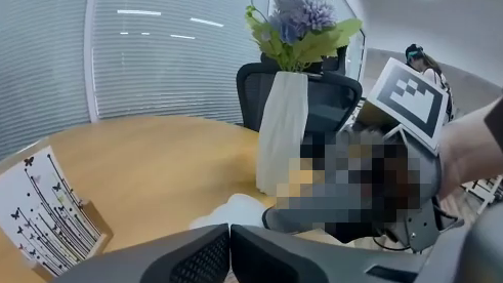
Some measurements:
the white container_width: 2.6 in
